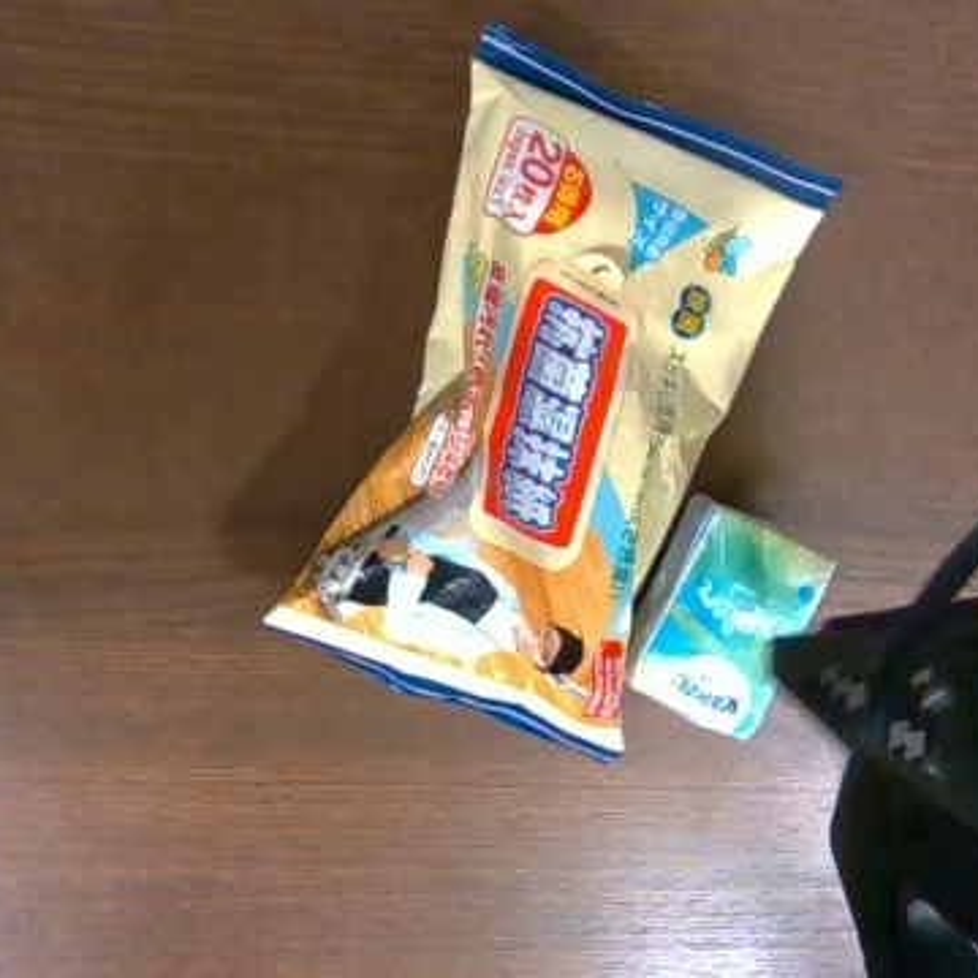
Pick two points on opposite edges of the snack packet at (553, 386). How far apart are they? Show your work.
True span ≈ 22.0 cm
Edge pixels: (433, 696), (662, 109)
Span in the image = sqrt((662 - 433)^2 + (696 - 109)^2) = 630 px
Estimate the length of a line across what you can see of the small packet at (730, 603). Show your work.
True span ≈ 7.5 cm
Edge pixels: (679, 713), (766, 526)
Span in the image = sqrt((766 - 679)^2 + (713 - 526)^2) = 206 px
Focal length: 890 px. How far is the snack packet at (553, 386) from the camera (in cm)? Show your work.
Distance from the camera = focal length * true span / span in the image = 890 * 22.0 / 630 = 31.1 cm
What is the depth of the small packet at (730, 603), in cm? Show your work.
Distance from the camera = focal length * true span / span in the image = 890 * 7.5 / 206 = 32.4 cm
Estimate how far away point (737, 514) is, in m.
0.321
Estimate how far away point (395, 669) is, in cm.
30.4
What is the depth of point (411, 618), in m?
0.292
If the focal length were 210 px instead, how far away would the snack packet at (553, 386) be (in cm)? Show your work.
Distance from the camera = focal length * true span / span in the image = 210 * 22.0 / 630 = 7.3 cm
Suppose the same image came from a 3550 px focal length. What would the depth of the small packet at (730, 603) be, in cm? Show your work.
Distance from the camera = focal length * true span / span in the image = 3550 * 7.5 / 206 = 129.2 cm
